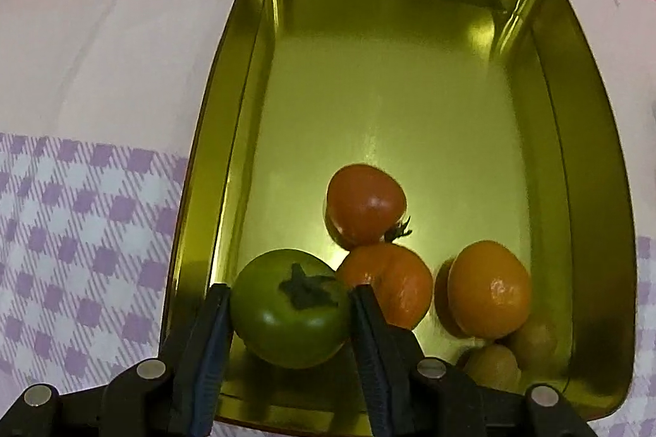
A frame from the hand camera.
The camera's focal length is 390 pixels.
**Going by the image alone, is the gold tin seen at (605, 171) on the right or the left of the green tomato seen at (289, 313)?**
right

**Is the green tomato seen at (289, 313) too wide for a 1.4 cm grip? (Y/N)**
Y

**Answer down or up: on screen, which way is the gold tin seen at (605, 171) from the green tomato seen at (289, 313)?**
up

